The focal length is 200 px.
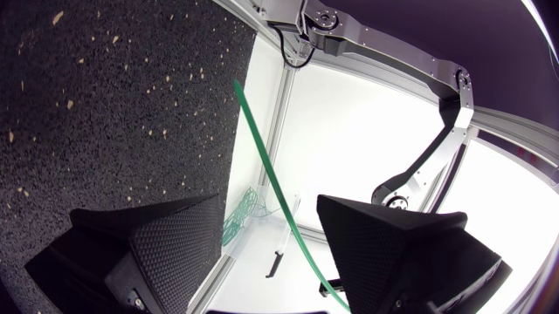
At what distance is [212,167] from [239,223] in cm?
21.2

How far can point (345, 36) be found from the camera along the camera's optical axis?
0.808ft

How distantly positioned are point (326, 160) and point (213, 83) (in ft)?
1.968

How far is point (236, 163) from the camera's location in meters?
0.486

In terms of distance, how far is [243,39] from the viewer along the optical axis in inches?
11.53

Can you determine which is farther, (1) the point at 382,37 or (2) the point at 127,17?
(1) the point at 382,37

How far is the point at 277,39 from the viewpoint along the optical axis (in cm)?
39.3

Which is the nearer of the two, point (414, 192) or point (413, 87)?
point (414, 192)

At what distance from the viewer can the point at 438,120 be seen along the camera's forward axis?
0.589 metres

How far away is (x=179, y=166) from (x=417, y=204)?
0.929 meters

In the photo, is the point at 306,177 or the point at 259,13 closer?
the point at 259,13

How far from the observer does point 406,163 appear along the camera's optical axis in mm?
674

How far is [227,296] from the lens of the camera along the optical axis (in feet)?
1.635

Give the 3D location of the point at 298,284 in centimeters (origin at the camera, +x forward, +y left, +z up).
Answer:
(59.6, -9.9, -50.6)

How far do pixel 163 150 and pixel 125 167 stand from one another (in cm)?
5.6

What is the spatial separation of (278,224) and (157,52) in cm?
45.7

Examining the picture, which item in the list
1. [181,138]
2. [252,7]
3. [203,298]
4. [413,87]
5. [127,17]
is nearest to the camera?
[127,17]

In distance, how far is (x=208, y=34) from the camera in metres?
0.206

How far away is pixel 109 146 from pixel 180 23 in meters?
0.135

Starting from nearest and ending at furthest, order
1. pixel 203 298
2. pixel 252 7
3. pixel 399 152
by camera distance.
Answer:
pixel 252 7 → pixel 203 298 → pixel 399 152

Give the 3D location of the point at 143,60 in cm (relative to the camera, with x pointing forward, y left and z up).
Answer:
(13.3, 11.0, 7.4)

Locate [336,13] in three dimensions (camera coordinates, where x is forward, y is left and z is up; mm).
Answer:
(240, -99, 203)

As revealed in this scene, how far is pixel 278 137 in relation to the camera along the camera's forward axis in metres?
0.750
